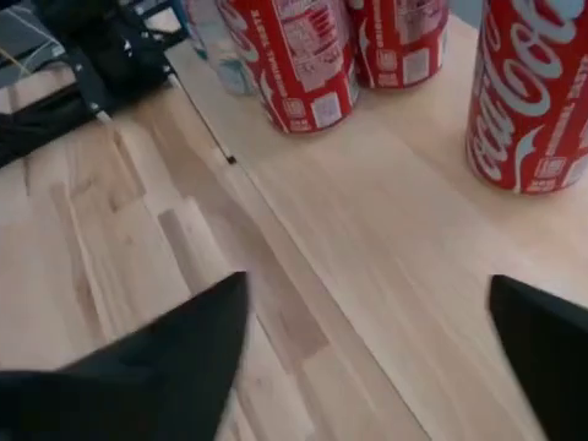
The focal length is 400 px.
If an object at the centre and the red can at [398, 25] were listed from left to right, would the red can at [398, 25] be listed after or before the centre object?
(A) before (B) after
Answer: B
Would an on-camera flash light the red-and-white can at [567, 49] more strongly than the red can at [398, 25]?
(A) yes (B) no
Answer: A
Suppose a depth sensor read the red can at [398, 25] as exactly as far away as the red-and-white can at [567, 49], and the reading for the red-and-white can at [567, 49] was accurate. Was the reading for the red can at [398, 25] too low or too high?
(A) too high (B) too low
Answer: B
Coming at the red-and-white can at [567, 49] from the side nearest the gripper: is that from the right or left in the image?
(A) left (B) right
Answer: A
